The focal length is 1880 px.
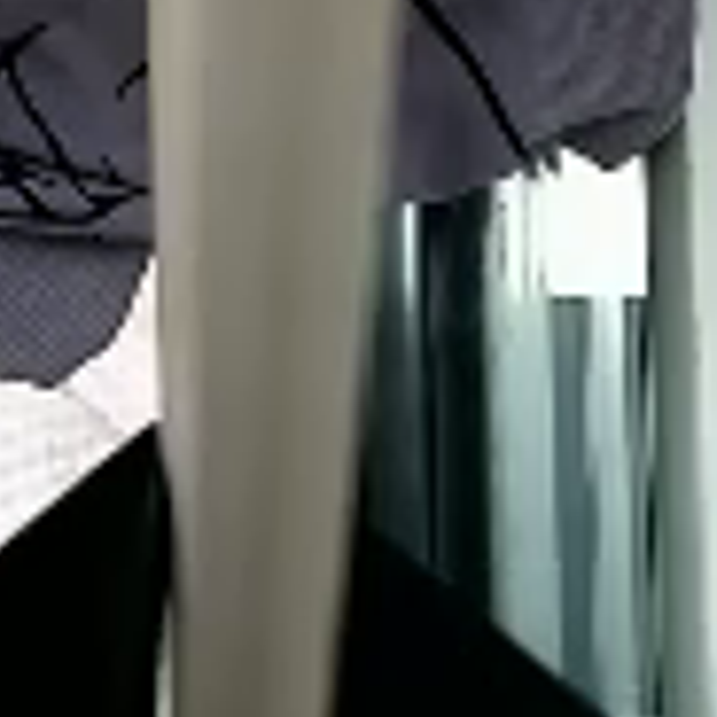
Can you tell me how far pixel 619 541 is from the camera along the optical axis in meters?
0.393

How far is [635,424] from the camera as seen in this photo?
39.4 centimetres

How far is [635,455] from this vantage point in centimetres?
39.5

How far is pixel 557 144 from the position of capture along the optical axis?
0.382 m

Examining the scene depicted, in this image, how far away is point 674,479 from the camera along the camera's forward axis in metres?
0.398

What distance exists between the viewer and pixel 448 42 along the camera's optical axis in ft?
1.143

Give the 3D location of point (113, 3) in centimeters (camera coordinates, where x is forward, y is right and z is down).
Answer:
(31.7, -4.2, -6.1)

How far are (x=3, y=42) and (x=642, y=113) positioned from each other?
0.142 metres

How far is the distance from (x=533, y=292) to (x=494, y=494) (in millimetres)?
41

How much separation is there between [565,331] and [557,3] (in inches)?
2.69

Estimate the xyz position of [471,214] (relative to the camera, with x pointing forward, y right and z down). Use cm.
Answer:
(38.0, 2.3, -2.9)

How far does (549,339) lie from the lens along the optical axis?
0.386 metres

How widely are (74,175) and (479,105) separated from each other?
0.080 m

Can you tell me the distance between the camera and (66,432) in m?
0.332

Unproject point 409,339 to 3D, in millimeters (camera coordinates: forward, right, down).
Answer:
(375, 10, -4)

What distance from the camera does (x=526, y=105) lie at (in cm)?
35.5

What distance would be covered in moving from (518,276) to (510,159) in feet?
0.112

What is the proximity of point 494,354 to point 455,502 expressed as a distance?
3.1 centimetres
